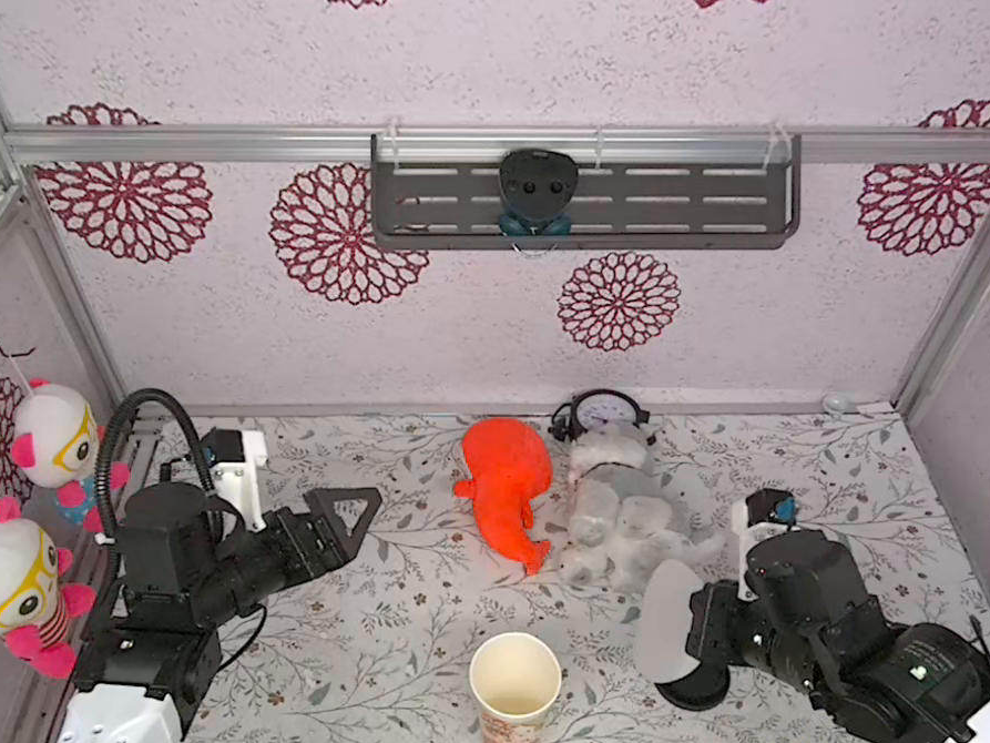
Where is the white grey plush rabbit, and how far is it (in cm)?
(623, 529), 96.9 cm
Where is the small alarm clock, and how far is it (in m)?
(589, 408), 1.216 m
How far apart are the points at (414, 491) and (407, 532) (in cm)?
6.7
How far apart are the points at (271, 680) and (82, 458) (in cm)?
34.6
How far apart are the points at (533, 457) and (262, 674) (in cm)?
43.3
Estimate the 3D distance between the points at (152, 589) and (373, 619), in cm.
44.7
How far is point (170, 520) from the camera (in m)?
0.578
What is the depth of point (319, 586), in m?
1.046
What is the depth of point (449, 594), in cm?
103.8
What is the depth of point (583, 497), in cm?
99.9
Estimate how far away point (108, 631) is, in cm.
60.2
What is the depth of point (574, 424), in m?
1.188
